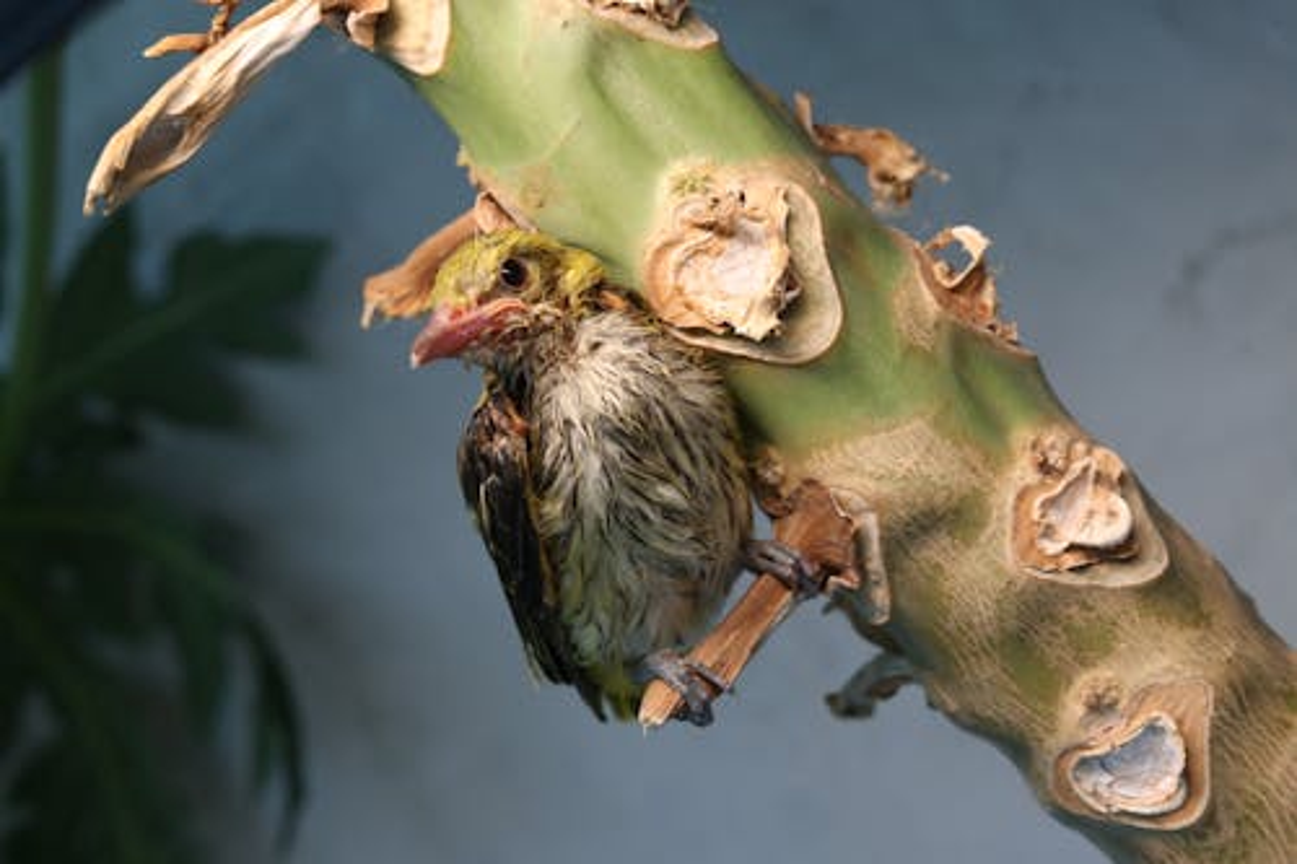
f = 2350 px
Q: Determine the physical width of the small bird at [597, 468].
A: roughly 5.5 cm
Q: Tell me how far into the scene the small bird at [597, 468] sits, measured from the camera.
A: roughly 47.0 cm
